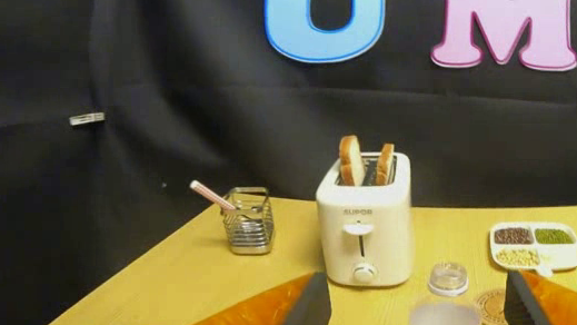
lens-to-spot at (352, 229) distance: 41.8cm
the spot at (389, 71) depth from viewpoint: 72.9cm
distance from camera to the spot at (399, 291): 45.2cm
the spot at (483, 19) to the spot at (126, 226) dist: 109.9cm
